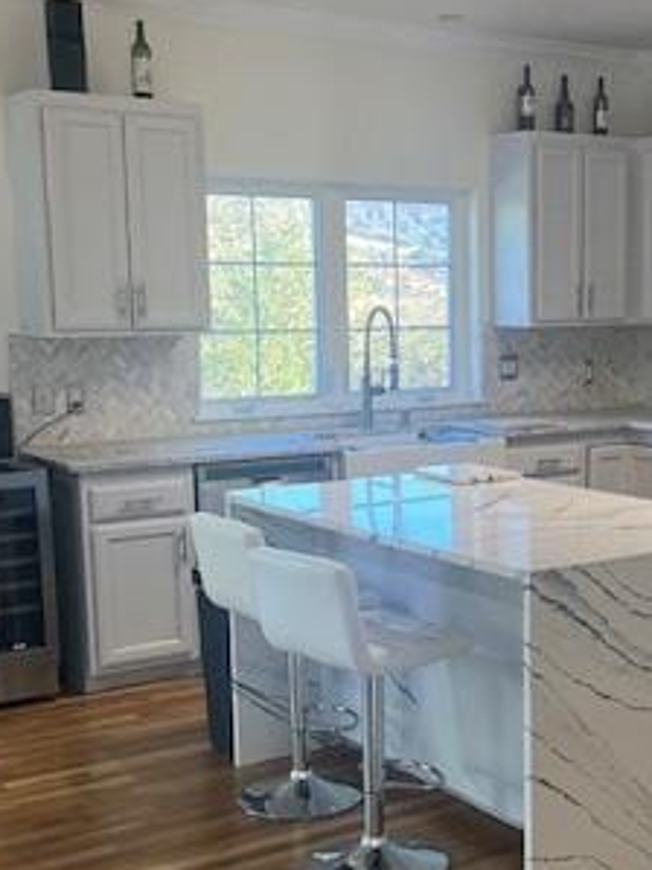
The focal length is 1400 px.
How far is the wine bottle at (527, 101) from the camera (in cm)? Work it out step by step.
Edges: (526, 64), (524, 131)
Physical size ≈ 33.9 cm
Size in pixels = √((526 - 524)² + (131 - 64)²) = 67 px
Depth = focal length · physical size / size in pixels = 1400 · 33.9 / 67 = 708.4 cm
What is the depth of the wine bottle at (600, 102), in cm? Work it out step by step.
Edges: (601, 75), (600, 136)
Physical size ≈ 32.1 cm
Size in pixels = √((601 - 600)² + (136 - 75)²) = 61 px
Depth = focal length · physical size / size in pixels = 1400 · 32.1 / 61 = 736.7 cm
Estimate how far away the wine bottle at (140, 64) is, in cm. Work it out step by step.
Edges: (140, 20), (142, 99)
Physical size ≈ 32.7 cm
Size in pixels = √((142 - 140)² + (99 - 20)²) = 79 px
Depth = focal length · physical size / size in pixels = 1400 · 32.7 / 79 = 579.5 cm
